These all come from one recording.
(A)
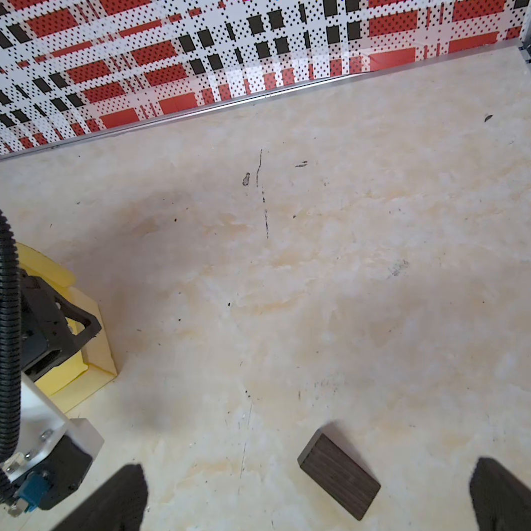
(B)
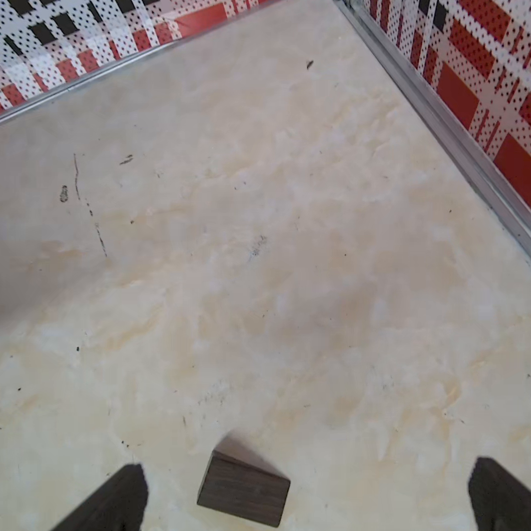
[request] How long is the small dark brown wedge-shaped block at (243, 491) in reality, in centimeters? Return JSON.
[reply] {"result_cm": 6.0}
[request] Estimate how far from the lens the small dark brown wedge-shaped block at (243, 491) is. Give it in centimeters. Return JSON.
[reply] {"result_cm": 23.5}
